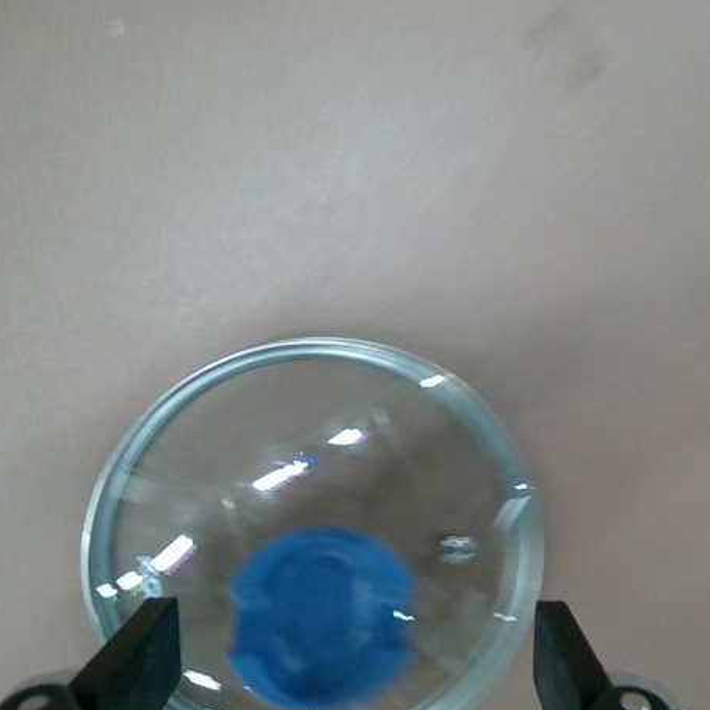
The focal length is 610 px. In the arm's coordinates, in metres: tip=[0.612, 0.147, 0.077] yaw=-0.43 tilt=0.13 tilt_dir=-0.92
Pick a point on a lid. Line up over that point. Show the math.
Lid: pixel (328, 502)
Spot straight below the gripper: (355, 570)
Error right in the image ≈ -0.008 m
Error up in the image ≈ 0.005 m
Image right, in the arm's axes = (cos(yaw), sin(yaw)) = (cos(-0.43), sin(-0.43)) = (0.909, -0.417)
Image up, in the arm's axes = (-sin(yaw), cos(yaw)) = (0.417, 0.909)
Move = error right × image right + error up × image up = -0.008 × (0.909, -0.417) + 0.005 × (0.417, 0.909) = (-0.005, 0.008) m
Target = tip + move = (0.612, 0.147) + (-0.005, 0.008) = (0.607, 0.155) m
Distance to move = √((-0.005)² + 0.008²) = 0.009 m
Lined up before the move (within 0.02 m)? 0.009 < 0.02, so yes
